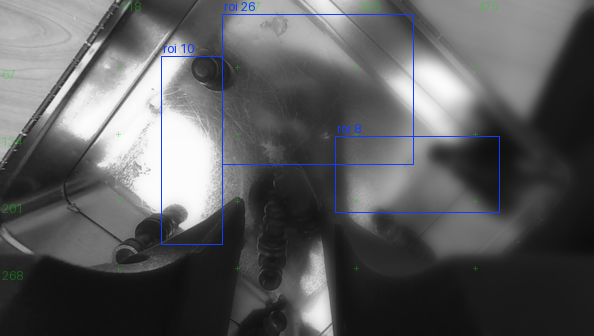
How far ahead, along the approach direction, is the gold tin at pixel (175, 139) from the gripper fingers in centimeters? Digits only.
3.1
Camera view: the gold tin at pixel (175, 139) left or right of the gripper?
left
